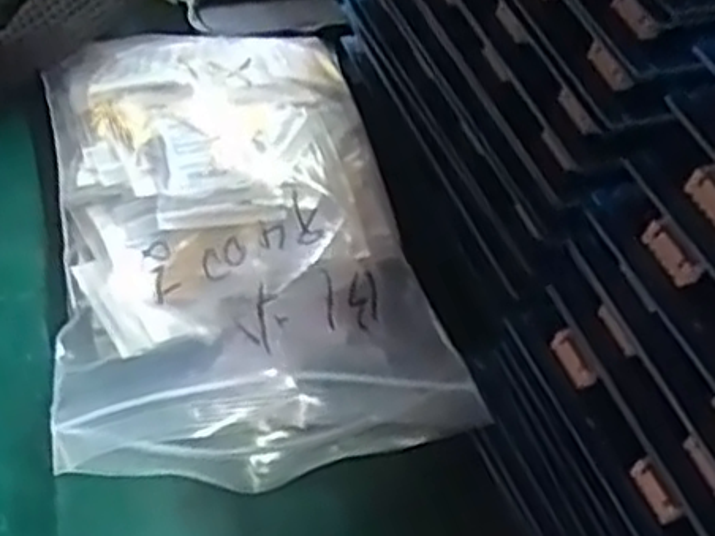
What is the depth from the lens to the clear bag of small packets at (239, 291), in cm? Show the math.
Opposite edges: (264, 38), (264, 492)
Real size parallel to the image plane: about 17.6 cm
Size in pixels = 492 - 38 = 454 px
Focal length: about 1020 px
Depth = focal length * real size / size in pixels = 1020 * 17.6 / 454 = 39.5 cm
